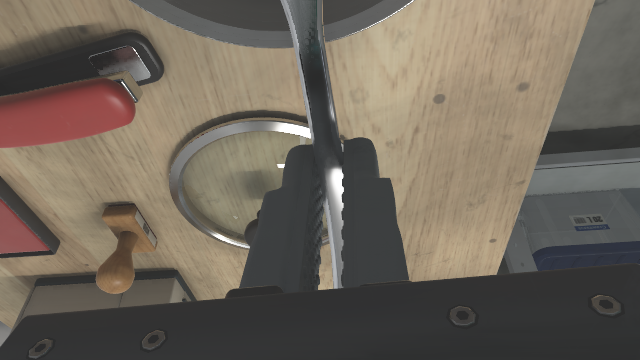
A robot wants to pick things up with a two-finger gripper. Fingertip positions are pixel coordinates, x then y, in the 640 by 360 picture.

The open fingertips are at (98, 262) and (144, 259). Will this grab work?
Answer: Yes

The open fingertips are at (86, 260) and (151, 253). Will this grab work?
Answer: Yes

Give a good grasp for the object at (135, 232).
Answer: [[96, 263], [147, 259]]

